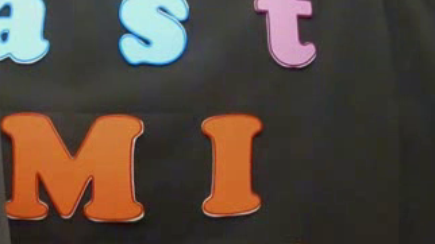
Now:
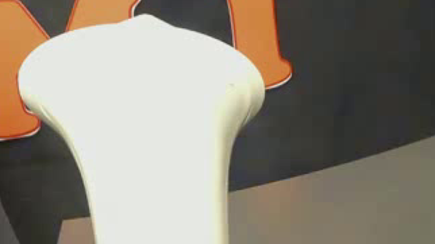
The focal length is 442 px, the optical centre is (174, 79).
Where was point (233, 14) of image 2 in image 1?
[215, 153]
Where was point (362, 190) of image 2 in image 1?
out of view
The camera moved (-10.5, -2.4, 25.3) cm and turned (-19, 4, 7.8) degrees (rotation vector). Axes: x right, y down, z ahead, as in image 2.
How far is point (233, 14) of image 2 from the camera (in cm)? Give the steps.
Match in image 1: (215, 153)
Lens distortion: too large to triangulate
Depth by eye ≈ 103.3 cm
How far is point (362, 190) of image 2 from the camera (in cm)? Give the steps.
Match in image 1: out of view, so can't triangulate
Depth by eye ≈ 43.2 cm
